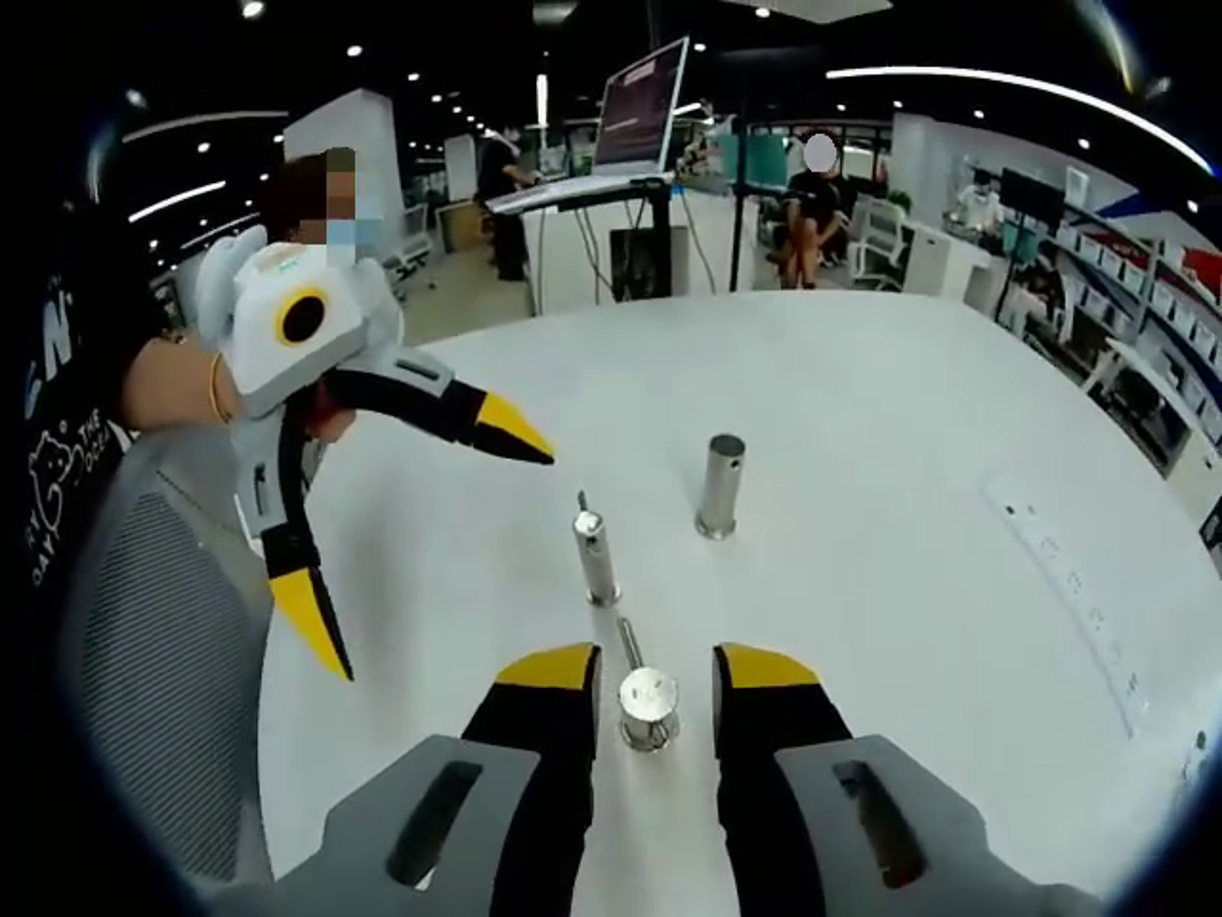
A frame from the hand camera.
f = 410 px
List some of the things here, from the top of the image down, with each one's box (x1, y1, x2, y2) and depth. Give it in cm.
- white office chair: [850, 199, 905, 290]; 274.7 cm
- white office chair: [382, 204, 433, 302]; 317.0 cm
- silver metal cylinder: [695, 434, 745, 541]; 23.2 cm
- silver metal cylinder: [573, 493, 621, 608]; 17.1 cm
- silver metal cylinder: [619, 667, 680, 753]; 11.5 cm

